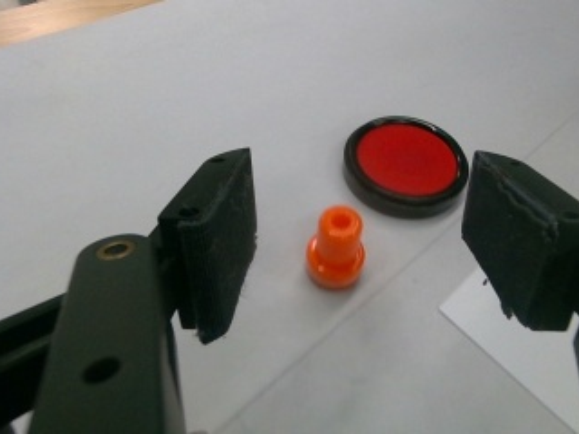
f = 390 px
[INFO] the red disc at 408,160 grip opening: 5.5 cm
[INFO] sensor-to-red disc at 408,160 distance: 21.4 cm
